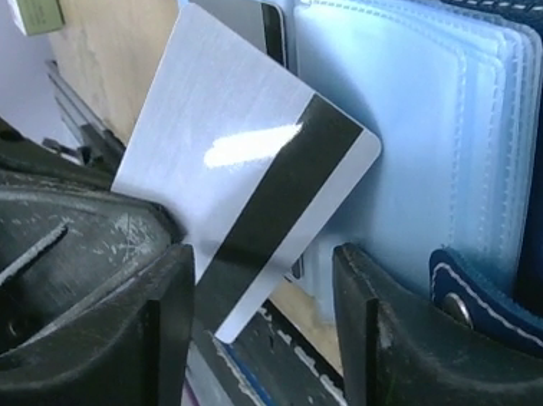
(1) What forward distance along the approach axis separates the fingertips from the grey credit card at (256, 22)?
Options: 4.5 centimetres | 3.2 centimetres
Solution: 4.5 centimetres
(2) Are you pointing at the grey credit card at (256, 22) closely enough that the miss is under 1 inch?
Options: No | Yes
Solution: No
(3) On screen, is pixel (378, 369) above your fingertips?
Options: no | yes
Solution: no
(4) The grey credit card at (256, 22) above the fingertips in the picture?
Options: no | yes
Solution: yes
